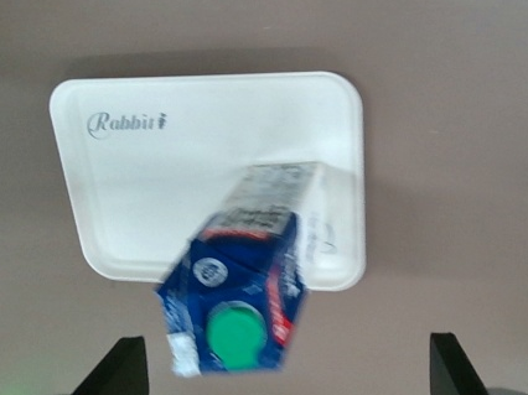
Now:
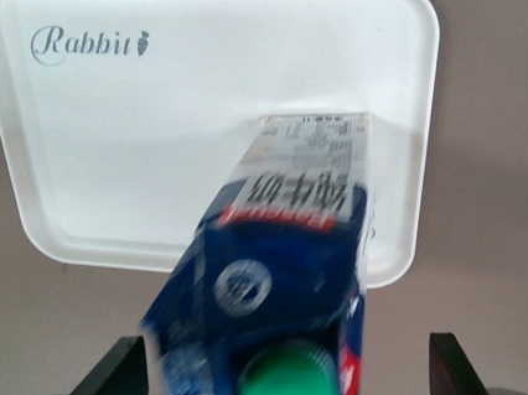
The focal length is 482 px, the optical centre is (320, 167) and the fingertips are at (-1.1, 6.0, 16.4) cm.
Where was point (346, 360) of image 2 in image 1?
[277, 321]
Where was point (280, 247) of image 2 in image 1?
[234, 251]
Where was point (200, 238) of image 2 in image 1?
[188, 245]
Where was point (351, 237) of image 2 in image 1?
[277, 244]
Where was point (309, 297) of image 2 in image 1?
[247, 277]
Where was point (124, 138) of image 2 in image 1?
[152, 186]
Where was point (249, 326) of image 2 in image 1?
[212, 292]
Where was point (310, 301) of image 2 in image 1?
[247, 280]
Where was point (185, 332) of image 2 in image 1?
[176, 296]
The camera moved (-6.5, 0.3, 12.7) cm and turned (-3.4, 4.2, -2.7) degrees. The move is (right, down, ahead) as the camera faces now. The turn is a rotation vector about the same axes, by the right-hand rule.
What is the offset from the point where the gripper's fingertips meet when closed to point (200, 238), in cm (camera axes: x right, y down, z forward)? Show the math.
Same point in image 1: (188, 245)
Lens distortion: small
Without the rotation = (188, 245) rotated by (3.4, -4.2, 2.7) degrees = (147, 210)
Disparity in x = 147 - 200 = -53 px
Pixels from centre = 147 - 320 = -173 px
Depth = (focal length * move right - pixels from centre * move ahead) / disparity = (482 * (-6.5) - (-173) * 12.7) / (-53) = (-3133 - (-2197.1)) / (-53) = -935.9 / (-53) = 17.7 cm
Right of the camera = (x - centre x) * depth / focal length = (200 - 320) * 17.7 / 482 = -4.4 cm
Down from the camera = (y - centre y) * depth / focal length = (238 - 167) * 17.7 / 482 = 2.6 cm
From the fingertips = (right, down, depth) - fingertips = (-4.4, 2.6, 17.7) - (-1.1, 6.0, 16.4) = (-3.3, -3.4, 1.3) cm
Would closing now pinch that exact spot? no
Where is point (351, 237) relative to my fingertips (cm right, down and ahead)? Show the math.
Same point in image 1: (277, 244)
Lens distortion: small
Without the rotation = (277, 244) rotated by (3.4, -4.2, 2.7) degrees = (239, 213)
Disparity in x = 239 - 351 = -112 px
Pixels from centre = 239 - 320 = -81 px
Depth = (focal length * move right - pixels from centre * move ahead) / disparity = (482 * (-6.5) - (-81) * 12.7) / (-112) = (-3133 - (-1028.7)) / (-112) = -2104.3 / (-112) = 18.8 cm
Right of the camera = (x - centre x) * depth / focal length = (351 - 320) * 18.8 / 482 = 1.2 cm
Down from the camera = (y - centre y) * depth / focal length = (237 - 167) * 18.8 / 482 = 2.7 cm
From the fingertips = (right, down, depth) - fingertips = (1.2, 2.7, 18.8) - (-1.1, 6.0, 16.4) = (2.3, -3.3, 2.4) cm
Would closing now pinch that exact spot? no
